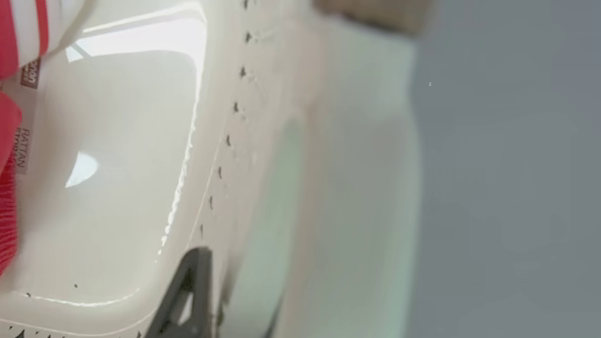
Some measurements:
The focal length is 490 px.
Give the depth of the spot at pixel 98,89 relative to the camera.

Close to 21.5 centimeters.

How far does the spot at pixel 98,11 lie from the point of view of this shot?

The spot at pixel 98,11 sits about 20.8 centimeters away.

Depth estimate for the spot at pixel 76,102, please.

Close to 21.4 centimeters.

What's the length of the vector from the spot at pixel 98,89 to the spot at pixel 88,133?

Around 2.0 centimeters.

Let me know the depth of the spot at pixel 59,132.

Around 21.5 centimeters.

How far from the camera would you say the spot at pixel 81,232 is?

It's about 22.4 centimeters away.

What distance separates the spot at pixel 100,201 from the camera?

I'd estimate 22.4 centimeters.

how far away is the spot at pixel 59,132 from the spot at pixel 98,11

Straight line: 5.5 centimeters.

